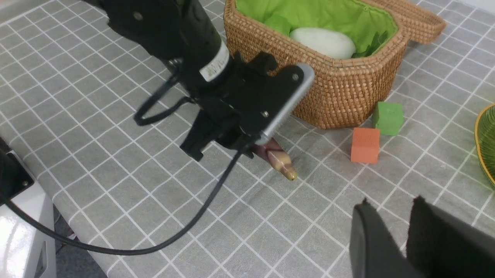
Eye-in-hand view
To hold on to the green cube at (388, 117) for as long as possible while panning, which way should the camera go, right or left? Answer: Right.
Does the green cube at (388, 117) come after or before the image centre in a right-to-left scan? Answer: Before.
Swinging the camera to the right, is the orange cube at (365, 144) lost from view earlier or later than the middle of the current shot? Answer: Later.
